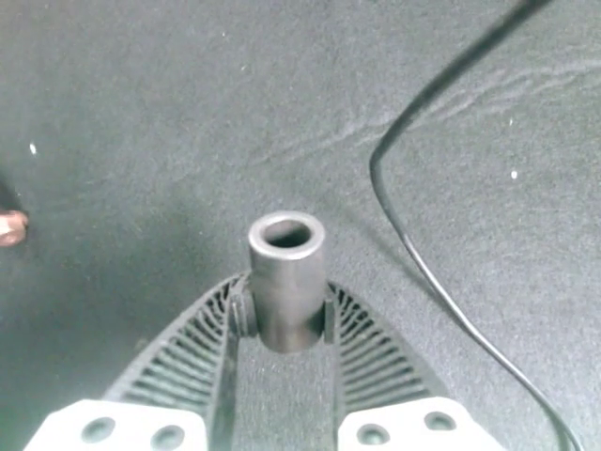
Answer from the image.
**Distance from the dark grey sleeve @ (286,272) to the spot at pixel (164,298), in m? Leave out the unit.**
0.123

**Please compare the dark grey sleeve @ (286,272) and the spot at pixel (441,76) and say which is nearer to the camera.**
dark grey sleeve @ (286,272)

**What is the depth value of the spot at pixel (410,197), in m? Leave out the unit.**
0.209

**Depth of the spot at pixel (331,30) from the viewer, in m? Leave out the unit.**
0.233

